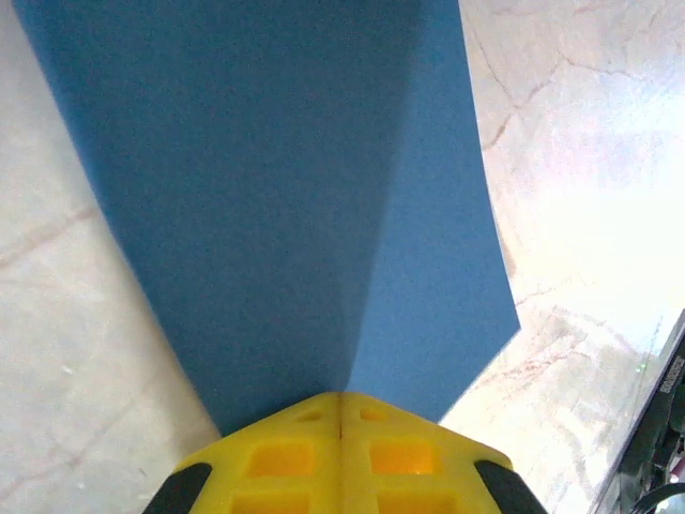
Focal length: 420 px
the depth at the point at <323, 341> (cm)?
8.9
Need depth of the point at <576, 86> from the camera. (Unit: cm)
15.1
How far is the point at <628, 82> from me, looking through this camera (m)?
0.186
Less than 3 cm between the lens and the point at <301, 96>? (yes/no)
No.
